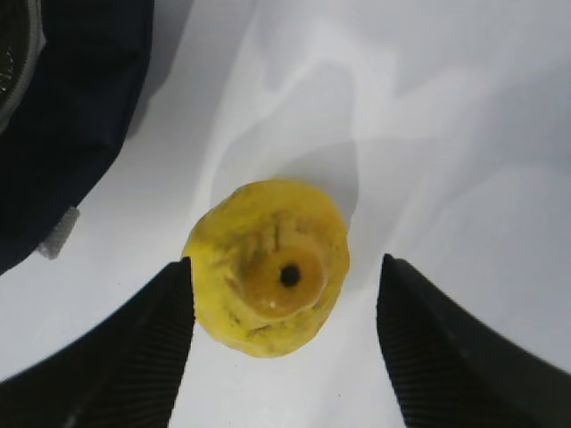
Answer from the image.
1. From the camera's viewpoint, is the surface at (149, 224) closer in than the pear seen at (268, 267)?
Nope.
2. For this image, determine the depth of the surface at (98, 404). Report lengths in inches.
The depth is 2.5 inches.
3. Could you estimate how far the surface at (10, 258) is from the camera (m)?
The depth is 0.167 meters.
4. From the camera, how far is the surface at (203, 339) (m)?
Roughly 0.232 meters.
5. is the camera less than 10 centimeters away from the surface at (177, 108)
Nope.
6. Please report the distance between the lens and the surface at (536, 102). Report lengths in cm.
Somewhere near 20.3 centimeters.
